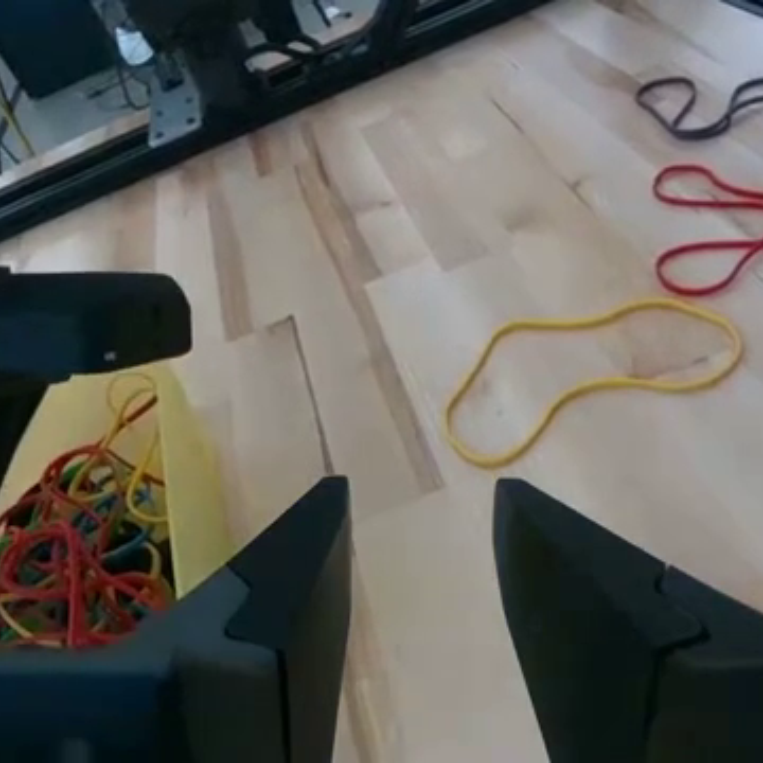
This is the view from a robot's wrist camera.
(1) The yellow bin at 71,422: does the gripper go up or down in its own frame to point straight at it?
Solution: Down
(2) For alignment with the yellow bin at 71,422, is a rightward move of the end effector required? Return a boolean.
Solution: False
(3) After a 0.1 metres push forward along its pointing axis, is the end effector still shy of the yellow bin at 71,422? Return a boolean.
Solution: True
